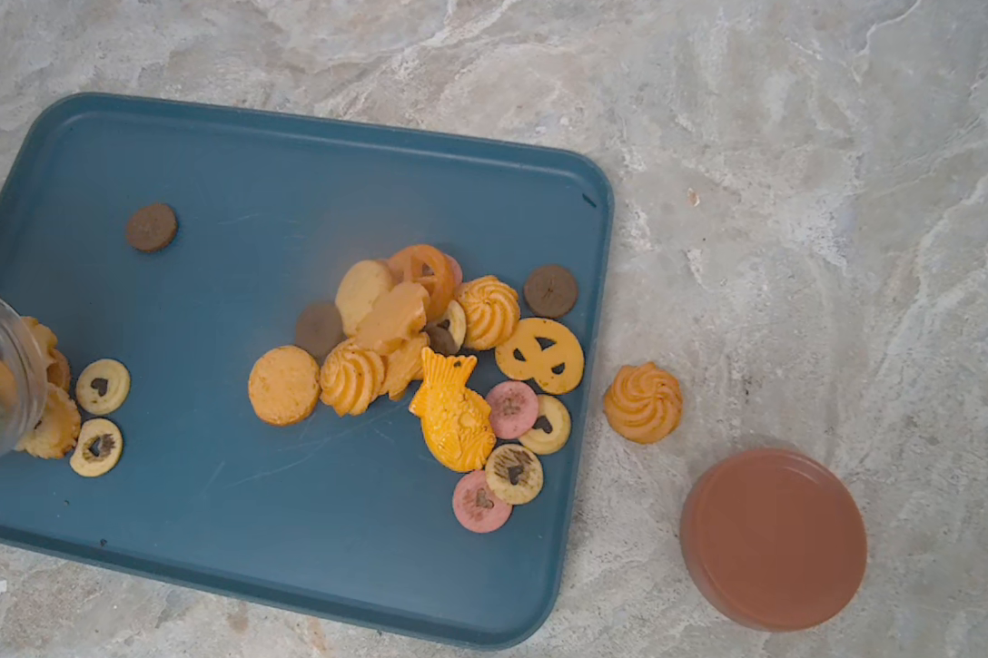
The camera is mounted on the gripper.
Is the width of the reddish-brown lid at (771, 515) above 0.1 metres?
No.

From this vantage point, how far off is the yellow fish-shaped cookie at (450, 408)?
Around 31.2 centimetres.

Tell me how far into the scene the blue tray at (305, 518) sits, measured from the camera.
Around 32.8 centimetres.

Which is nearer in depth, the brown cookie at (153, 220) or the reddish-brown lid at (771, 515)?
The reddish-brown lid.

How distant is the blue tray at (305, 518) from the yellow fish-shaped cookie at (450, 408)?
Around 9.7 centimetres.

